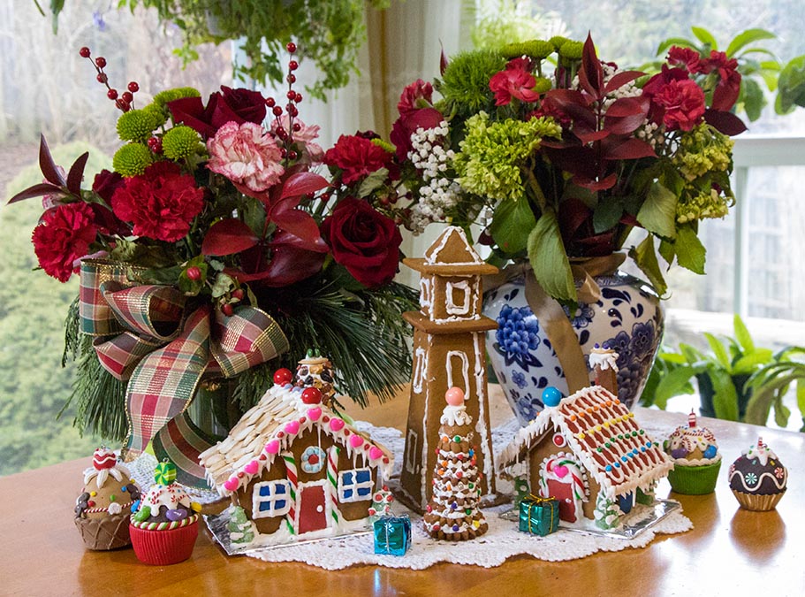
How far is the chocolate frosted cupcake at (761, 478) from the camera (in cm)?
97.3
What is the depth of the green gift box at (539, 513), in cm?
89.0
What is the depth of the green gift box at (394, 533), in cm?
84.4
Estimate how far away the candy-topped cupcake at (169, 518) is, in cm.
83.2
